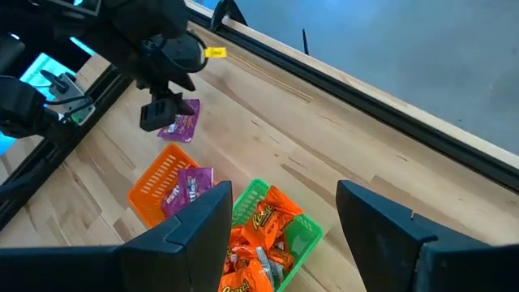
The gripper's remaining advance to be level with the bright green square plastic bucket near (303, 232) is 0.187 m.
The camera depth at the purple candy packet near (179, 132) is 0.485 m.
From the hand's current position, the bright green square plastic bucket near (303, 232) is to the right.
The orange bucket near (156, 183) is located 0.378 m from the end effector's fingertips.
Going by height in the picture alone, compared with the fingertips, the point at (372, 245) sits lower.
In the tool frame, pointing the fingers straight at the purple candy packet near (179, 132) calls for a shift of 0.170 m to the left and 0.089 m down.
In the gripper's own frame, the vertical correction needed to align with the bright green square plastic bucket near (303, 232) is 0.168 m down.
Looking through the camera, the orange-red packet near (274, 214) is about 0.324 m away.
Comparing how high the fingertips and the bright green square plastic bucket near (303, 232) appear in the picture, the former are higher.
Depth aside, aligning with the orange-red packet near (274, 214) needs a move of 0.000 m to the left and 0.135 m down.
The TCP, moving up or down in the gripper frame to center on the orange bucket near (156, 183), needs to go 0.152 m down.
